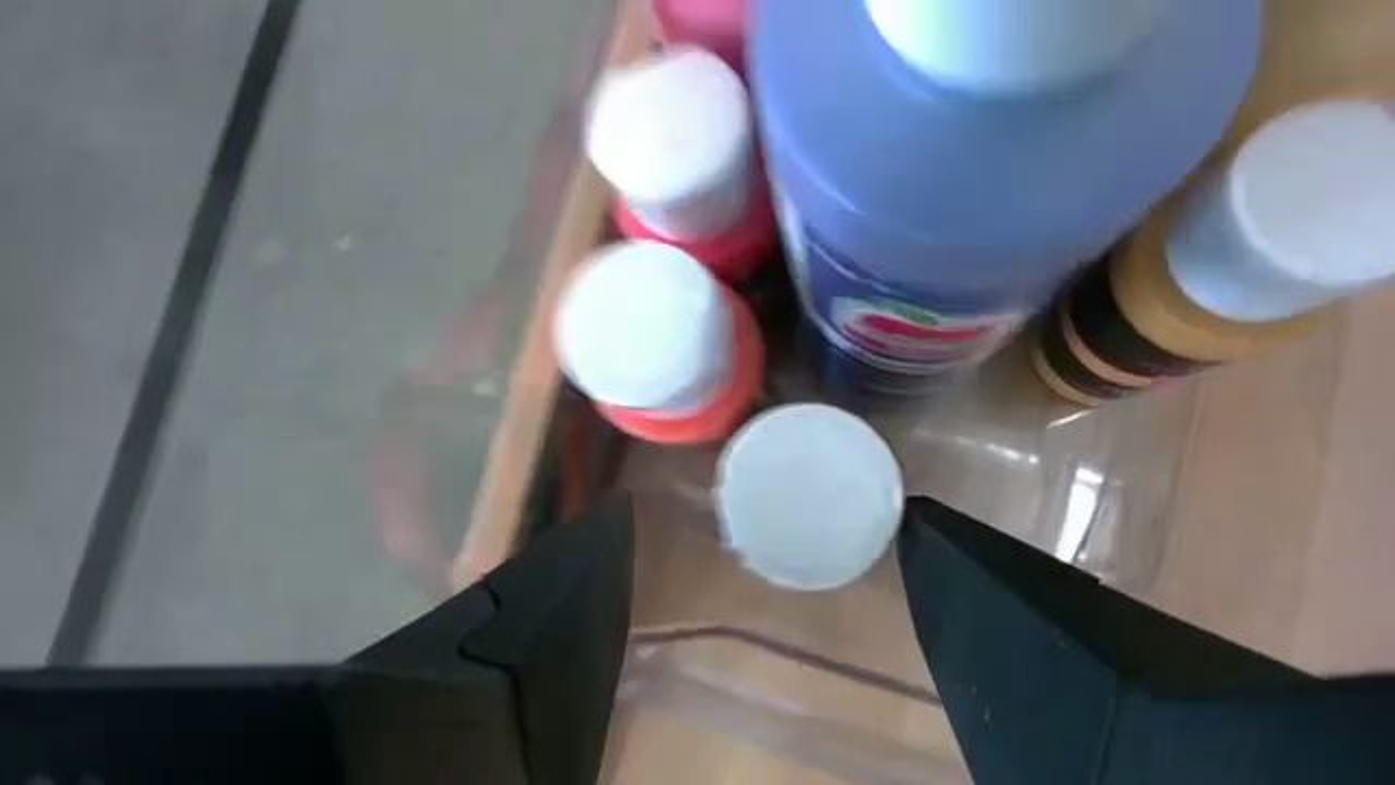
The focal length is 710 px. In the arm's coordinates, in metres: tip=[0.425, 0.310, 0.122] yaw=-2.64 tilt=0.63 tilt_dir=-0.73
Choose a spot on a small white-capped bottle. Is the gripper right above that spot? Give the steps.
Small white-capped bottle: at (807, 496)
Where the gripper would land: (769, 522)
Error right in the picture ≈ 0.006 m
Error up in the picture ≈ 0.003 m
Picture right, in the arm's axes = (cos(yaw), sin(yaw)) = (cos(-2.64), sin(-2.64)) = (-0.877, -0.481)
Picture up, in the arm's axes = (-sin(yaw), cos(yaw)) = (0.481, -0.877)
Move = error right × picture right + error up × picture up = 0.006 × (-0.877, -0.481) + 0.003 × (0.481, -0.877) = (-0.004, -0.006) m
Target = tip + move = (0.425, 0.310) + (-0.004, -0.006) = (0.421, 0.304) m
Length of the move = √((-0.004)² + (-0.006)²) = 0.007 m
Lined up (within 0.02 m)? 0.007 < 0.02, so yes
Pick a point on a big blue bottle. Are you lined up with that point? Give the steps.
Big blue bottle: at (960, 175)
Where the gripper would land: (769, 522)
Error right in the picture ≈ 0.027 m
Error up in the picture ≈ 0.031 m
Picture right, in the arm's axes = (cos(yaw), sin(yaw)) = (cos(-2.64), sin(-2.64)) = (-0.877, -0.481)
Picture up, in the arm's axes = (-sin(yaw), cos(yaw)) = (0.481, -0.877)
Move = error right × picture right + error up × picture up = 0.027 × (-0.877, -0.481) + 0.031 × (0.481, -0.877) = (-0.009, -0.040) m
Target = tip + move = (0.425, 0.310) + (-0.009, -0.040) = (0.416, 0.270) m
Length of the move = √((-0.009)² + (-0.040)²) = 0.041 m
Lined up (within 0.02 m)? 0.041 ≥ 0.02, so no
